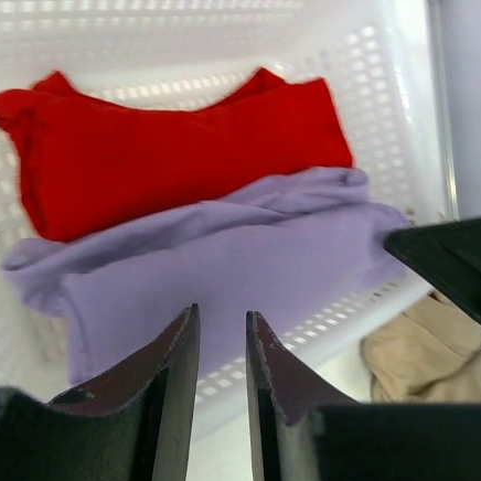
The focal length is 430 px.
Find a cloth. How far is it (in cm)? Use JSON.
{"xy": [281, 247], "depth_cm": 26.7}
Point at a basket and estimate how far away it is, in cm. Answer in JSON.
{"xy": [147, 54], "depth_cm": 32.2}
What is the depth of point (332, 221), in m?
0.28
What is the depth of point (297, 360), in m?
0.10
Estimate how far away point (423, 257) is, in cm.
26.2
